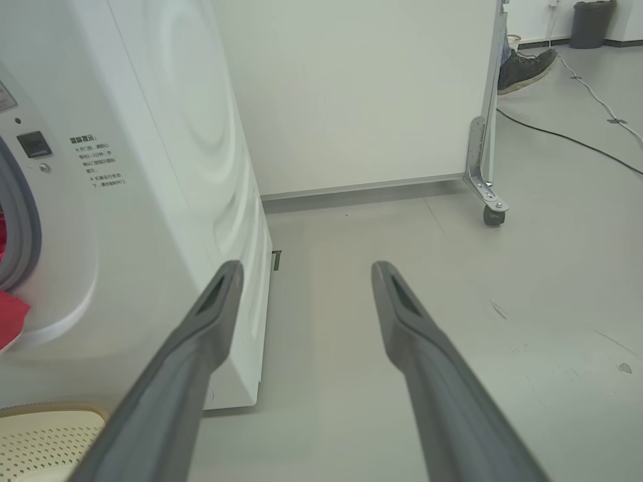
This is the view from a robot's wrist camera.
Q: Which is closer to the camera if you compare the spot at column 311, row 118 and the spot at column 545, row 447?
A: spot at column 545, row 447
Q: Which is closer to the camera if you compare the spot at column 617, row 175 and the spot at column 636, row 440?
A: spot at column 636, row 440
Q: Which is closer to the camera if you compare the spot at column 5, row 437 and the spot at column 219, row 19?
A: spot at column 5, row 437
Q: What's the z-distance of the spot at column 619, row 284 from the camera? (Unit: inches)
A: 25.2
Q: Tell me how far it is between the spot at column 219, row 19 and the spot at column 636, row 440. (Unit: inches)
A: 38.3
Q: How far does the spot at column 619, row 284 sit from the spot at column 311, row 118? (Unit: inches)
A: 28.1
